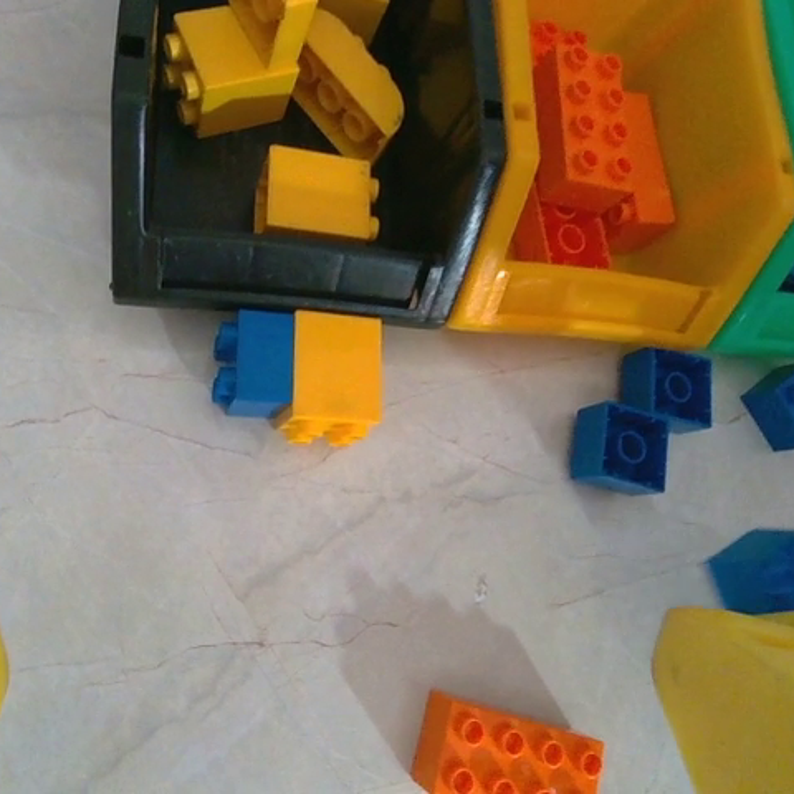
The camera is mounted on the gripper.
In the picture, would the yellow brick located at (349, 95) be moved right or left to get to the orange brick located at (473, 748)?
Answer:
right
Is the claw left of the blue brick located at (621, 439)? Write 1 for yes and 0 for no.
Answer:
1
If the robot picked up the blue brick located at (621, 439), which way would it have to carry it in the image to reach the yellow brick located at (349, 95), down or up?
Answer:
up
What vertical direction in the picture is the orange brick located at (473, 748) from the yellow brick located at (349, 95), up or down?
Answer:
down
